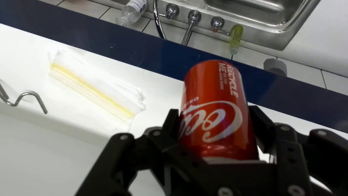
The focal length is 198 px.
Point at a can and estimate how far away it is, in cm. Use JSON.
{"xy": [211, 81], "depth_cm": 15.7}
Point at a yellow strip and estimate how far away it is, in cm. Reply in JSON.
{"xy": [92, 89], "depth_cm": 32.1}
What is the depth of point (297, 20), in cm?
77.7
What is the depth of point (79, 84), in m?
0.320
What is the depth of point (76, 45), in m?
0.264
